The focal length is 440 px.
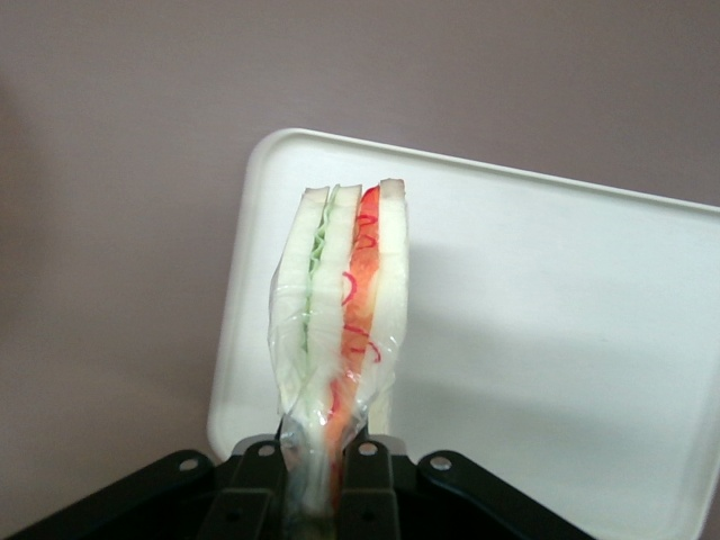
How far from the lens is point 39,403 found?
361 millimetres

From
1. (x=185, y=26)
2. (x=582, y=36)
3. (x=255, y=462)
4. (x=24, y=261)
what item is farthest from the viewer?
(x=24, y=261)

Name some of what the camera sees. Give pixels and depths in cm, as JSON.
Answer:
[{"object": "wrapped sandwich", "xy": [341, 316], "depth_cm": 14.5}, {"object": "cream tray", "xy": [540, 338], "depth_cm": 32.2}]

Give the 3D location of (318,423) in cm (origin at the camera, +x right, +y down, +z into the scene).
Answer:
(-1.3, 4.3, 12.6)

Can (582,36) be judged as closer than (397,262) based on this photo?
No

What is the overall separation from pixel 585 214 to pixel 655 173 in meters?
0.054

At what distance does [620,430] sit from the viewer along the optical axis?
0.324m

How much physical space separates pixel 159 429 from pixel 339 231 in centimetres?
28.4

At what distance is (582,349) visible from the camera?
1.051 feet

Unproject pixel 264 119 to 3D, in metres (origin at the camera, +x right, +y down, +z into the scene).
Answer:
(-0.073, -0.116, 0.324)

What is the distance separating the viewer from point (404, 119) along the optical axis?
31.6cm

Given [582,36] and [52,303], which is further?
[52,303]

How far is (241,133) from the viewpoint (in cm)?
32.7

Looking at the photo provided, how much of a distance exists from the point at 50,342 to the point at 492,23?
0.421 meters

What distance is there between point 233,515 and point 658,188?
339mm

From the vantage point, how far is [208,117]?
1.074ft

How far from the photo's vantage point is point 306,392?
0.434 feet

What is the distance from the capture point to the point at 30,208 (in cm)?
34.5
